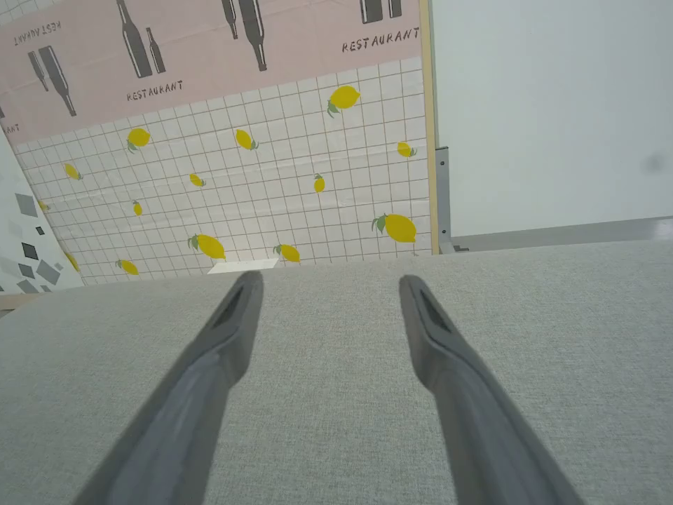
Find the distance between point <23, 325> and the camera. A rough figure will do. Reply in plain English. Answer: About 47 centimetres.
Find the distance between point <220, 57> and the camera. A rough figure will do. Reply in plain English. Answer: About 82 centimetres.
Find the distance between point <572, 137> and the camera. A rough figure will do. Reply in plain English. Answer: About 96 centimetres.
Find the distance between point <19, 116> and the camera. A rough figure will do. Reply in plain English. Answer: About 94 centimetres.
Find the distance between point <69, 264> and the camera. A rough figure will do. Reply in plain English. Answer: About 118 centimetres.
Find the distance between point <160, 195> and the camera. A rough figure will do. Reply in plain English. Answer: About 101 centimetres.
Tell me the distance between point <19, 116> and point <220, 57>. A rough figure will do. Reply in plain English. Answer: About 67 centimetres apart.
